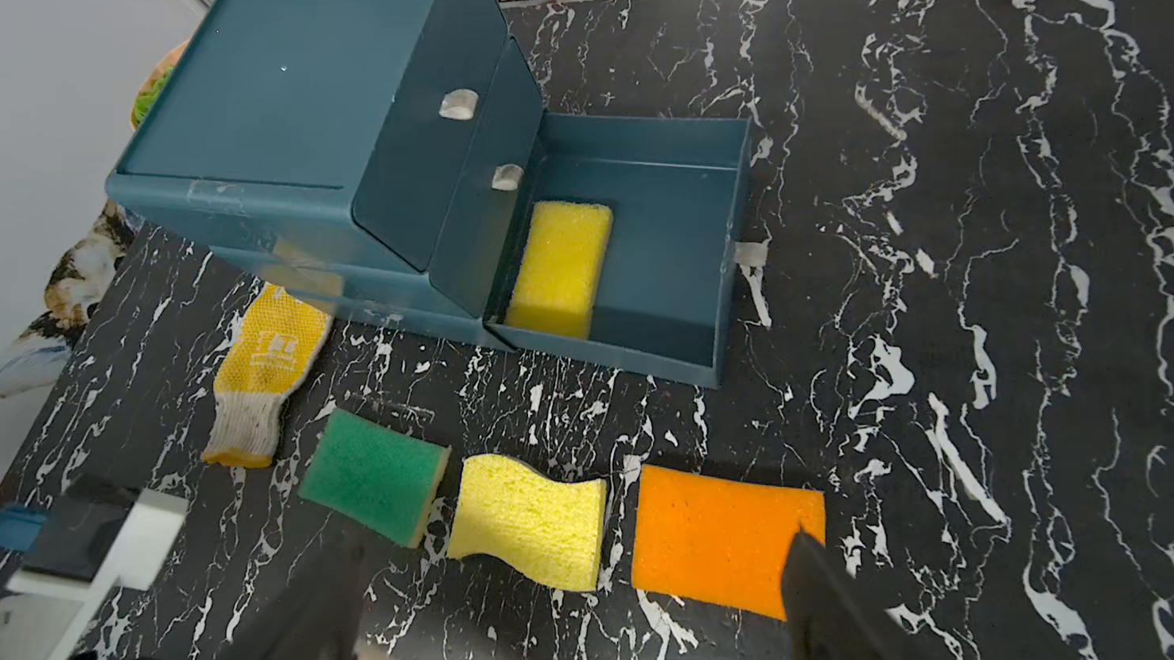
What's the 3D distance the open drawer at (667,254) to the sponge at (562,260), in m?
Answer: About 0.088 m.
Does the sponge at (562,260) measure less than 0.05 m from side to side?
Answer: No.
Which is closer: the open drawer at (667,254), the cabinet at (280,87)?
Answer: The cabinet.
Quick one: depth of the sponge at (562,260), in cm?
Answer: About 45.1 cm.
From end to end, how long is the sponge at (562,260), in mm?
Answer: About 109 mm.
